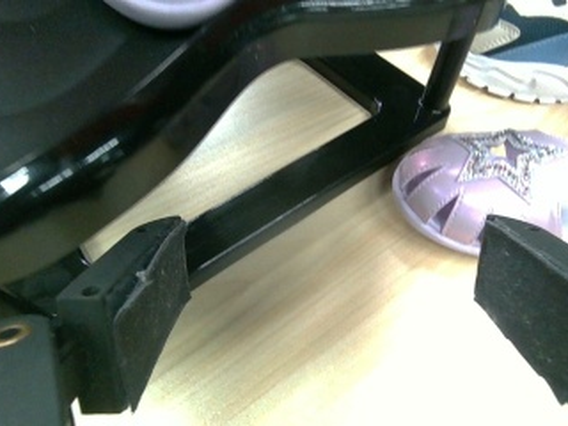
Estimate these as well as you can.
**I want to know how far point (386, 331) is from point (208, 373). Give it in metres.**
about 0.081 metres

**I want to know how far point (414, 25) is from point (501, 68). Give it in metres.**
about 0.155 metres

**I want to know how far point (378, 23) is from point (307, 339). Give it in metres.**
about 0.133 metres

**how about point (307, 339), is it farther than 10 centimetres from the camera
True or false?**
true

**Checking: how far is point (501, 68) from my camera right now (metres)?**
about 0.257 metres

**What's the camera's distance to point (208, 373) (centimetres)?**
about 16.6 centimetres

